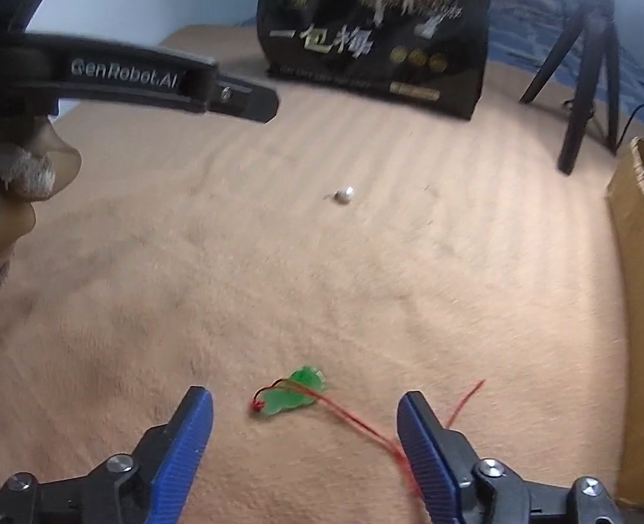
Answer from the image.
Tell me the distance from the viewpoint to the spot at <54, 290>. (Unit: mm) Approximately 204 mm
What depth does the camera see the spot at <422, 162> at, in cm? Approximately 26.1 cm
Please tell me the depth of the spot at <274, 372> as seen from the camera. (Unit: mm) Approximately 164 mm
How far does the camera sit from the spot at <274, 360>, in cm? Approximately 16.8 cm
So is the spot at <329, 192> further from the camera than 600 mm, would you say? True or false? False
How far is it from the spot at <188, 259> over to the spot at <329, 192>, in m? Approximately 0.101 m
